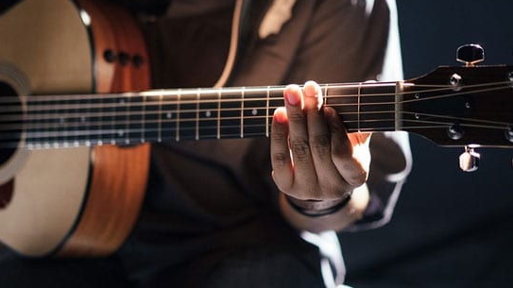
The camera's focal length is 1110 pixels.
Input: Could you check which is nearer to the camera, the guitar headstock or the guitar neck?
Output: guitar headstock
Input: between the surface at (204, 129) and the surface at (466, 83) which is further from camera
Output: surface at (204, 129)
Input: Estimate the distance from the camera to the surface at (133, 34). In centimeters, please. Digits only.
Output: 131.0
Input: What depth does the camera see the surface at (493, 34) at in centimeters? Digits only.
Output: 111.6
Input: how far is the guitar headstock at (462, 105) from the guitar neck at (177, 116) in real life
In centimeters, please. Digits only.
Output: 31.4
